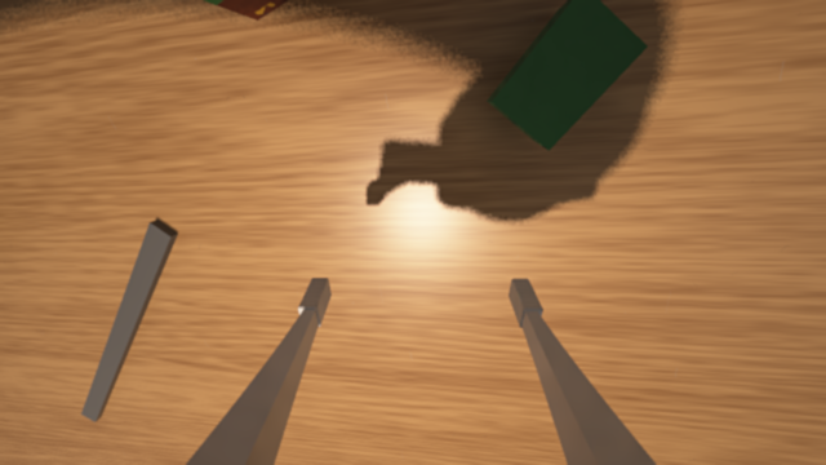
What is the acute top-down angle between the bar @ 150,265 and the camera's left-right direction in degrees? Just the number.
53
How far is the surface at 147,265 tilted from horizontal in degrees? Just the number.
0
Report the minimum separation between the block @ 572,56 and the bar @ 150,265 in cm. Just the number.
19.7
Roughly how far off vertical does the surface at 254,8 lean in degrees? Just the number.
0
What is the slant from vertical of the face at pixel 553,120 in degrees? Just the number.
90
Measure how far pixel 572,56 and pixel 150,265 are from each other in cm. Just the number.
25.6
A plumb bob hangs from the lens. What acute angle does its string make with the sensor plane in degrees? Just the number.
65
